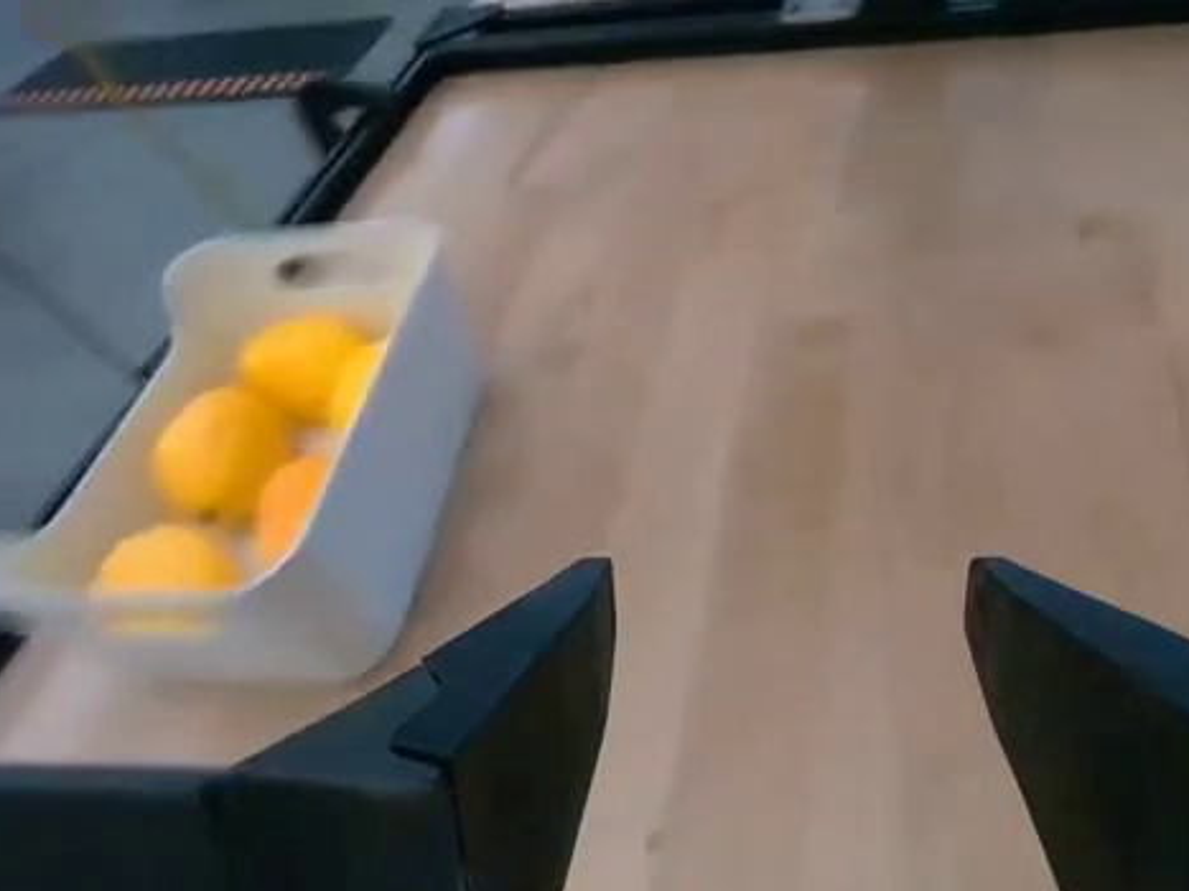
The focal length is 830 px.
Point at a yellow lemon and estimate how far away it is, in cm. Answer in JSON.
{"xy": [222, 441], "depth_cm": 35.7}
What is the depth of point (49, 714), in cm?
33.6
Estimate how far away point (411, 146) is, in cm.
59.5
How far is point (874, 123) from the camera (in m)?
0.518
